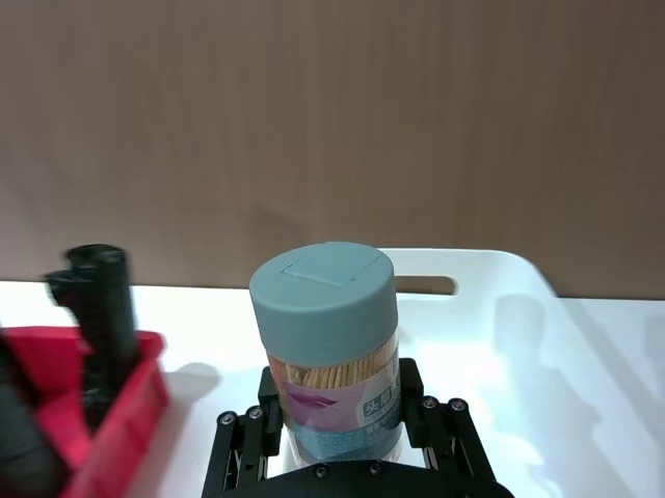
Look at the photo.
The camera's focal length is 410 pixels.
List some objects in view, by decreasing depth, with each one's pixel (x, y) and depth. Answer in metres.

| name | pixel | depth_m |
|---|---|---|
| white plastic tray | [557, 409] | 0.302 |
| red plastic basket | [103, 464] | 0.275 |

